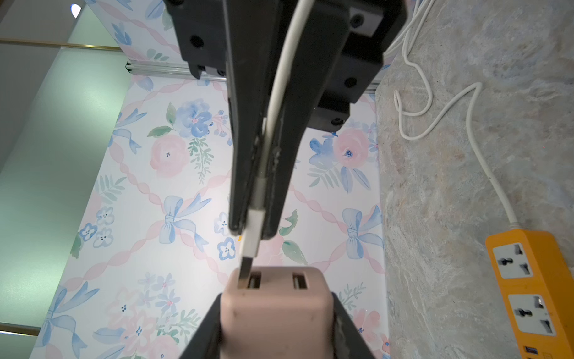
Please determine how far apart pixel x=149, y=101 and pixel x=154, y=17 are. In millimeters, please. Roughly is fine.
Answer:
257 millimetres
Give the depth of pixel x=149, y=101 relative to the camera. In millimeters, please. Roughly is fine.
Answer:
757 millimetres
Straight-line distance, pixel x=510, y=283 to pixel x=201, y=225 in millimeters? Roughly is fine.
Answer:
643 millimetres
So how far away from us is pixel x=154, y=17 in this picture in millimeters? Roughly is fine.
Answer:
616 millimetres
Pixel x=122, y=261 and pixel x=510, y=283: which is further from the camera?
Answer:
Pixel x=122, y=261
